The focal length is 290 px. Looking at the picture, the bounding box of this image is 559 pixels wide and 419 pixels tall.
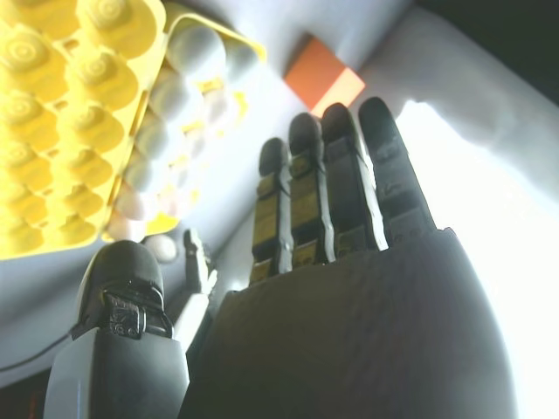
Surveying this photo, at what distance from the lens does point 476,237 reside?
0.519 m

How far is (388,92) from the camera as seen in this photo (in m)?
0.571

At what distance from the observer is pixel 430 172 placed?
558mm
